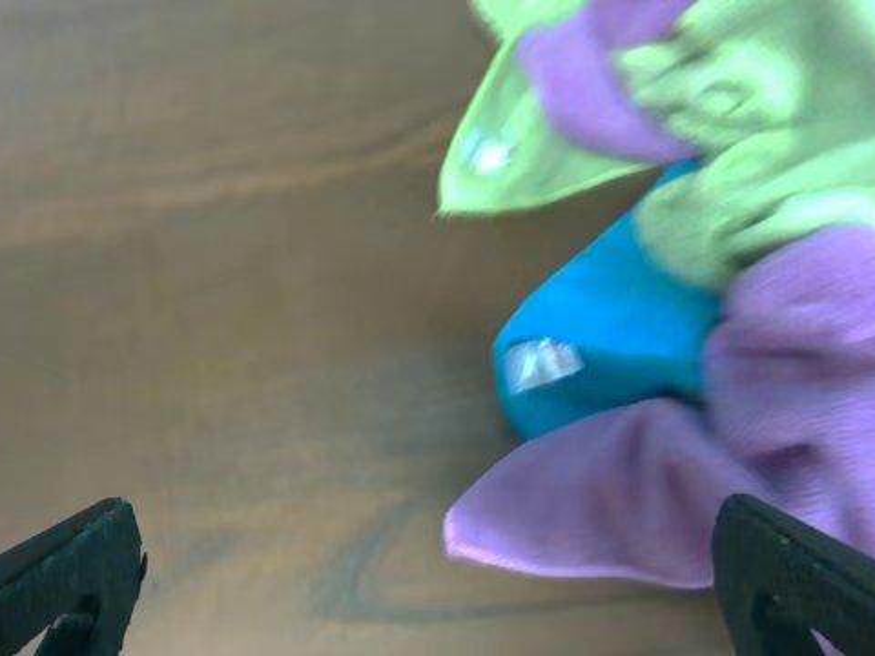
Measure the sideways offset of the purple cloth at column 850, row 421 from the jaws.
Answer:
13.3cm to the right, roughly.
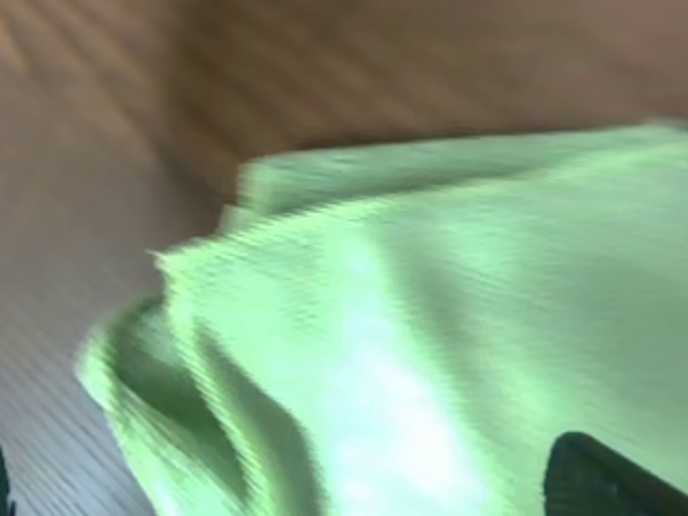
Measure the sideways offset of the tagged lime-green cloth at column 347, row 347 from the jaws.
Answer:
2.0cm to the right, roughly.
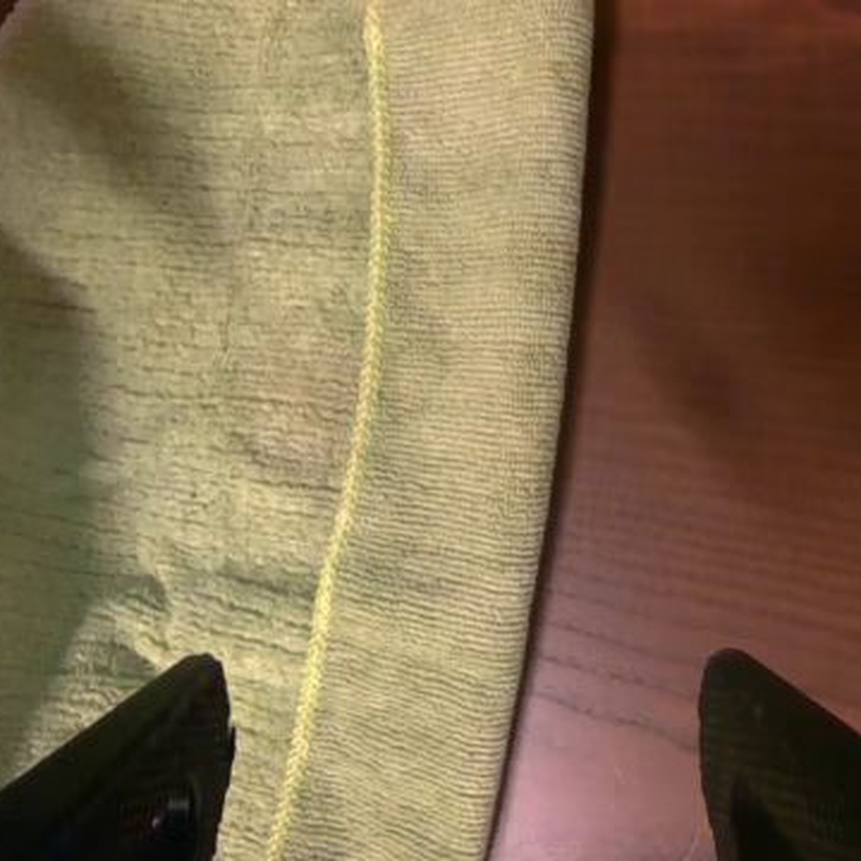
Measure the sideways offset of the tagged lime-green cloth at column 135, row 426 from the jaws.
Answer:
9.5cm to the left, roughly.
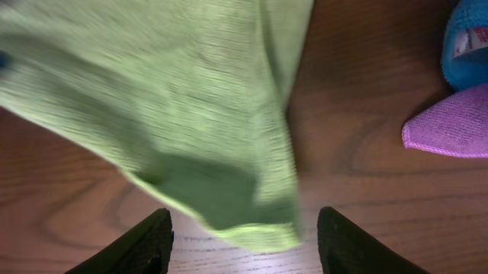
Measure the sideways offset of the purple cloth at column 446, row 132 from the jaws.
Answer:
15.0cm to the right, roughly.
